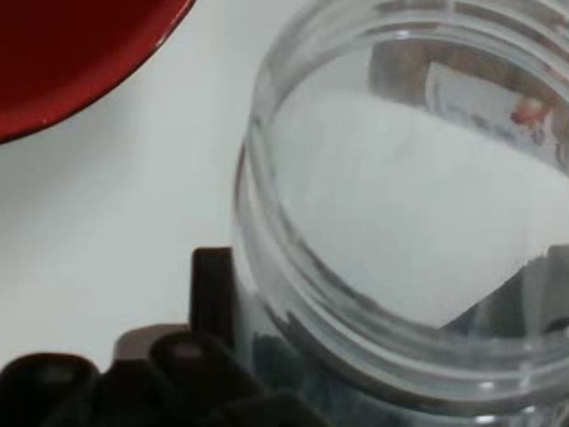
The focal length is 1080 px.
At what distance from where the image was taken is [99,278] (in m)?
0.375

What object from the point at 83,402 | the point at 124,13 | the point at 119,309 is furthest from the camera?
the point at 119,309

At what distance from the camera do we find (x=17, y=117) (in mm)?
236

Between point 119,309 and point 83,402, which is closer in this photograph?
point 83,402

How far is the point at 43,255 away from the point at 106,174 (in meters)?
0.034

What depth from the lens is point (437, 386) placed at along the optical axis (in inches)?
5.92

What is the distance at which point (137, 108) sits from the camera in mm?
355

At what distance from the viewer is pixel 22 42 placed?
0.825ft

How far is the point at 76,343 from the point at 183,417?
0.256 meters

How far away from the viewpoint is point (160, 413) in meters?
0.138

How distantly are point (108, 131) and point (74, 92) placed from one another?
0.340ft

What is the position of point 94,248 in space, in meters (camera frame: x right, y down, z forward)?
(-0.065, 0.012, 0.367)

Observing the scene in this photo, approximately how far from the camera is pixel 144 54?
0.259 meters

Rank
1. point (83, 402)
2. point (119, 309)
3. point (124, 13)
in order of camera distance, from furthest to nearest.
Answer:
1. point (119, 309)
2. point (124, 13)
3. point (83, 402)

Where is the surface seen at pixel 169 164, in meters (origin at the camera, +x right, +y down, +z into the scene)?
(-0.040, -0.017, 0.378)

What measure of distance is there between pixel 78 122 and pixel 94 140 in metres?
0.010

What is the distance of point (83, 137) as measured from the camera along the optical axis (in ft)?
1.125

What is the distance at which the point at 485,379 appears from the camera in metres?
0.150

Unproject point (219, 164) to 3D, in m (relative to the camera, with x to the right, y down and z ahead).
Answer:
(-0.024, -0.018, 0.399)

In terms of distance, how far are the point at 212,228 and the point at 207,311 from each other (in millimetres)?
245

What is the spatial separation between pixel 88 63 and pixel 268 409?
150 mm
